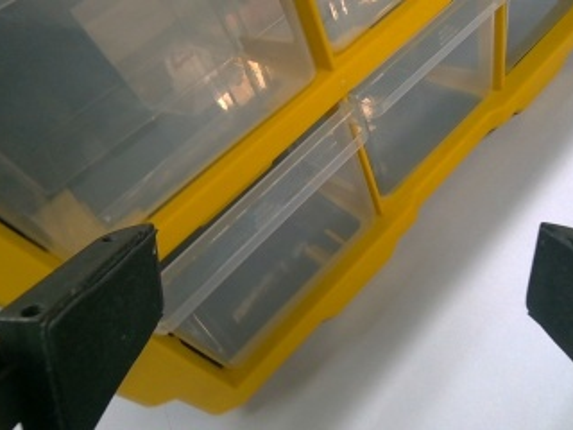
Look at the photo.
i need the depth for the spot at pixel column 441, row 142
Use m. 0.24 m.
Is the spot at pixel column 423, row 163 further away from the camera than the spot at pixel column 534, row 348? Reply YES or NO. YES.
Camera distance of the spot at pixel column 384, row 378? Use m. 0.19 m.
